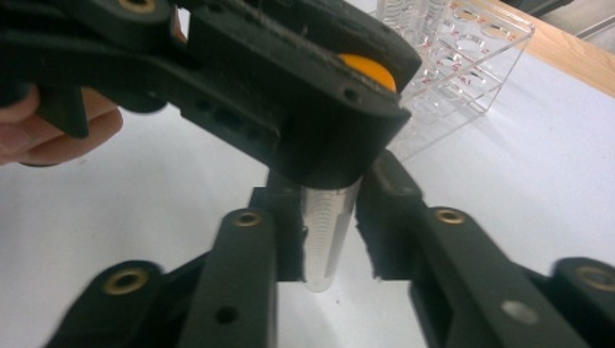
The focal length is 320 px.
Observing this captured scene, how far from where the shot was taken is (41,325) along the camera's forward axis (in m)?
0.17

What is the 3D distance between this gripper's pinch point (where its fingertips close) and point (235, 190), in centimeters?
12.2

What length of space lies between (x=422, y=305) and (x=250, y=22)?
8.2 cm

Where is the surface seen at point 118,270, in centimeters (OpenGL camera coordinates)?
(-3.6, -1.9, -6.0)

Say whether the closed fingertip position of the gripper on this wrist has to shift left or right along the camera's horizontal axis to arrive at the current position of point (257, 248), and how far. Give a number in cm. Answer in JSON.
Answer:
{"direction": "left", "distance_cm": 1.9}

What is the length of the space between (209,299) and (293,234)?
0.03m

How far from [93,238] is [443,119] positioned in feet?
0.87

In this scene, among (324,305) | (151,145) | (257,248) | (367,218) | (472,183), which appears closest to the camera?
(257,248)

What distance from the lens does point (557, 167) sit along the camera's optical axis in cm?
22.1

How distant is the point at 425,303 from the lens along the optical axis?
72 millimetres

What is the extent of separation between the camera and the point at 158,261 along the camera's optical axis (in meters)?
0.19

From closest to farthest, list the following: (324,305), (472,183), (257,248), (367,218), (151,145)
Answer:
(257,248) → (367,218) → (324,305) → (472,183) → (151,145)

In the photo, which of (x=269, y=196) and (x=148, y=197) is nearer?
(x=269, y=196)

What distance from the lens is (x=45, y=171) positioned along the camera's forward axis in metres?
0.23

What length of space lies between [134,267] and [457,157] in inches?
8.77

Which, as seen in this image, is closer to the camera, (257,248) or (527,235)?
(257,248)

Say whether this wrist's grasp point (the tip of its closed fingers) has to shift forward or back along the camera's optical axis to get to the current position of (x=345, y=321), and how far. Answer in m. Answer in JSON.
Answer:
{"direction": "forward", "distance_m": 0.057}

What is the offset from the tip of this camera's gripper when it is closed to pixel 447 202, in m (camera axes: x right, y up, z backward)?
(0.085, -0.010, -0.096)

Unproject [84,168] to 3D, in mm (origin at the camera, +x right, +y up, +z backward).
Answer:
(-166, 4, -233)

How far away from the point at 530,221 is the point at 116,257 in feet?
0.85

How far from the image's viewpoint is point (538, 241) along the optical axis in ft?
0.63

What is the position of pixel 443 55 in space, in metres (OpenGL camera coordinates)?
(0.083, 0.073, -0.191)

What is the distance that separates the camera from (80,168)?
0.766 feet

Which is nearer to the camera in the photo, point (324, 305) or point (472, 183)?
point (324, 305)

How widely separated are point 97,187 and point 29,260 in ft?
0.19

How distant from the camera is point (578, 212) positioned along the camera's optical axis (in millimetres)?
201

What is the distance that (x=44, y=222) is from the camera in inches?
8.22
